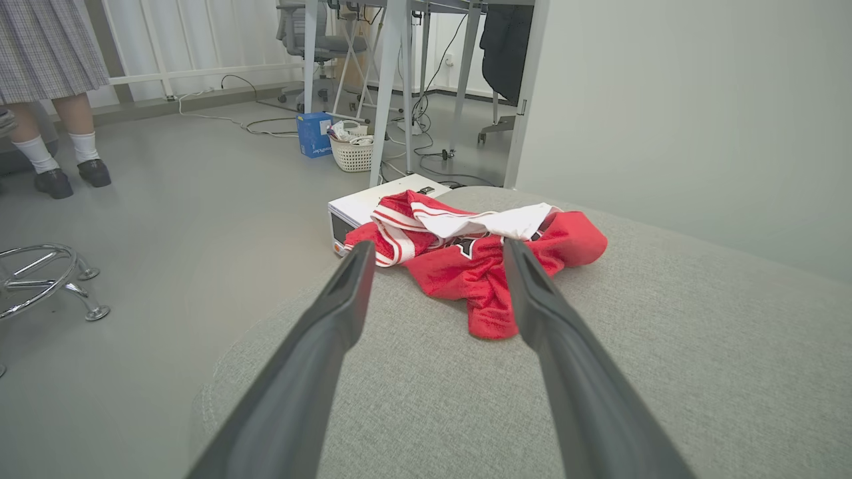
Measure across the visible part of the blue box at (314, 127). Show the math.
Real span: about 21.0 cm
Edges: (313, 112), (317, 157)
Apparent span = sqrt((317 - 313)^2 + (157 - 112)^2) = 45 px
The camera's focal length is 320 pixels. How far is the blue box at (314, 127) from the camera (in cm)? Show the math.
Distance = focal length * real span / apparent span = 320 * 21.0 / 45 = 149.3 cm
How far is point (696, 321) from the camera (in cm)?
28.3
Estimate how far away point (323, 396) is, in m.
0.067
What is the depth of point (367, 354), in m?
0.261
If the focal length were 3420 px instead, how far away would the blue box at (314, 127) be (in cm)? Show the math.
Distance = focal length * real span / apparent span = 3420 * 21.0 / 45 = 1596.0 cm
